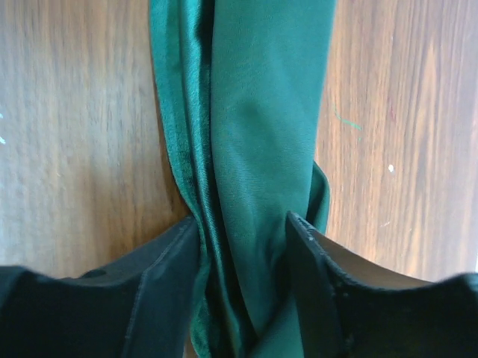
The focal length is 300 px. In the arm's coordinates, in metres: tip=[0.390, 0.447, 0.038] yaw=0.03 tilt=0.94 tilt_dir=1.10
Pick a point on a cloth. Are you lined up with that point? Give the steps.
Cloth: at (240, 65)
Where the gripper would land if lowered straight down: (242, 218)
Offset right in the picture ≈ -0.007 m
Offset up in the picture ≈ 0.073 m
Picture right, in the arm's axes = (cos(yaw), sin(yaw)) = (cos(0.03), sin(0.03)) = (1.000, 0.030)
Picture up, in the arm's axes = (-sin(yaw), cos(yaw)) = (-0.030, 1.000)
Move = offset right × picture right + offset up × picture up = -0.007 × (1.000, 0.030) + 0.073 × (-0.030, 1.000) = (-0.009, 0.073) m
New position = tip + move = (0.390, 0.447) + (-0.009, 0.073) = (0.381, 0.520) m
Distance to move = √((-0.009)² + 0.073²) = 0.074 m
Lined up (within 0.02 m)? 0.074 ≥ 0.02, so no
